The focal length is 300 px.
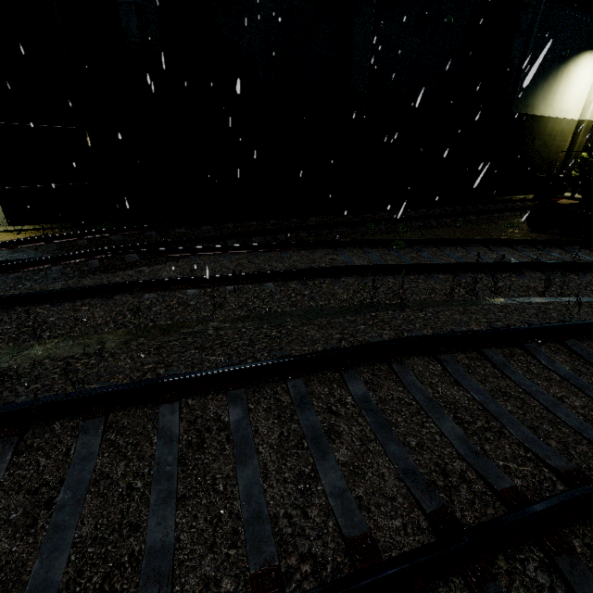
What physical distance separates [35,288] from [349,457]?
6.43 meters

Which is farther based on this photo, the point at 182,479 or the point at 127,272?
the point at 127,272

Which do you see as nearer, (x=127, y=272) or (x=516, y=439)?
(x=516, y=439)

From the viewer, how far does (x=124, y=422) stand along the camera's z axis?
2953 millimetres

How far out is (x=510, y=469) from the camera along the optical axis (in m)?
2.61

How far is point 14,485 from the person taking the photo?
239 cm

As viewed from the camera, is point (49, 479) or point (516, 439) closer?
point (49, 479)

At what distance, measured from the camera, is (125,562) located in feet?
6.43

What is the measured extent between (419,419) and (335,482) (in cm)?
117

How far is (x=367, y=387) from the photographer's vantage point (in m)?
3.49

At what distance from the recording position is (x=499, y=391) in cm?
349

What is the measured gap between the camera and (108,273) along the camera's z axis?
6418 millimetres

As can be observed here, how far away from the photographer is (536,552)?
2.05 m

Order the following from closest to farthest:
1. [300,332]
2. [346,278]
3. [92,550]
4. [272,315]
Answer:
[92,550]
[300,332]
[272,315]
[346,278]

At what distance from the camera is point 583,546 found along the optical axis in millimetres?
2104

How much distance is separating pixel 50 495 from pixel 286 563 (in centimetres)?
192

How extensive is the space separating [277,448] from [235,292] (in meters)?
3.02

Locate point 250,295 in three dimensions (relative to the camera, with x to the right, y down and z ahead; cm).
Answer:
(-88, -3, 570)

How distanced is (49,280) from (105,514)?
5511mm

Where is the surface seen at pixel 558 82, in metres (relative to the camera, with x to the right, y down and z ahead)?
(16.51, -13.53, 18.70)

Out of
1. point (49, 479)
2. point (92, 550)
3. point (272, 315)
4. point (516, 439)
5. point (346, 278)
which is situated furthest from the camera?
point (346, 278)

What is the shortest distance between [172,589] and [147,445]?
118cm

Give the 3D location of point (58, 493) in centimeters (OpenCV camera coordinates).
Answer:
(-188, 156, 235)
